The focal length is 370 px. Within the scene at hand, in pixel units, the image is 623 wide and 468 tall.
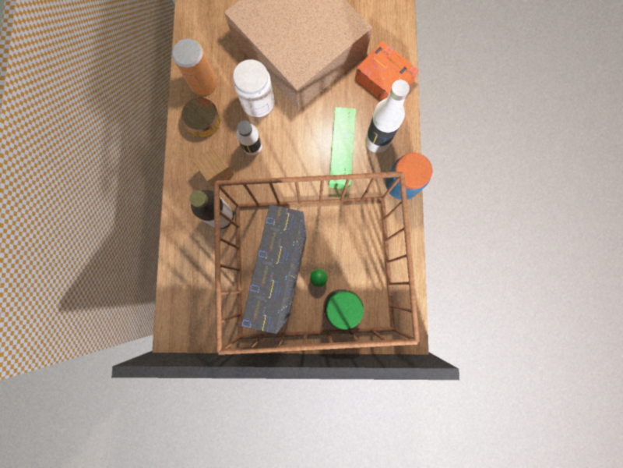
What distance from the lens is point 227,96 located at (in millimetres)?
885

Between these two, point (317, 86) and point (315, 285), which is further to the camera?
point (317, 86)

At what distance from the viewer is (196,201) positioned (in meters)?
0.67

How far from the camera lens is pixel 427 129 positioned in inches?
64.64

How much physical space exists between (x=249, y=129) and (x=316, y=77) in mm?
194

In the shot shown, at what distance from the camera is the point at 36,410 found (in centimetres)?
147.9

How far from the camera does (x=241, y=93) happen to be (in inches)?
30.73

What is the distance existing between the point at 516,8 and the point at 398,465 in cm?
208.5

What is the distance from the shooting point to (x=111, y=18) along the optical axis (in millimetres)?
980

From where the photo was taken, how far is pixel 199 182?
854mm

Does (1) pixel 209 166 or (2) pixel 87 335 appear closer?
(1) pixel 209 166

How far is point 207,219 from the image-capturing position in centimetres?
72.1

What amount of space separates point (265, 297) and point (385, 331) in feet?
1.23

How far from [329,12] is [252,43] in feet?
0.61

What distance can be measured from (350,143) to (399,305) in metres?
0.38

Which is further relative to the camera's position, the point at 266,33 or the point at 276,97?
the point at 276,97

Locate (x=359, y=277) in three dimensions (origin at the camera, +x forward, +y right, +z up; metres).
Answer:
(0.821, 0.107, -0.097)

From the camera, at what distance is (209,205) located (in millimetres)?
696

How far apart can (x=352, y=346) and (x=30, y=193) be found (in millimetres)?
669

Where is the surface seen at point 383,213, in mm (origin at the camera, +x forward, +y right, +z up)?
(831, 163, 47)

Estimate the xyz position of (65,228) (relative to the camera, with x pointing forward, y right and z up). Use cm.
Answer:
(80.0, -53.9, 1.3)
